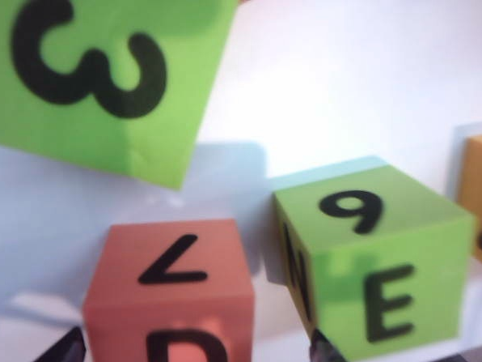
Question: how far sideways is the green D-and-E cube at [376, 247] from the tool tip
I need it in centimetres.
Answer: Close to 5.3 cm right.

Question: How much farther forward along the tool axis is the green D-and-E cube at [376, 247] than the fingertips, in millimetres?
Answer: The green D-and-E cube at [376, 247] is 26 mm ahead.

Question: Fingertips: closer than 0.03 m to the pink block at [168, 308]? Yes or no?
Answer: Yes.

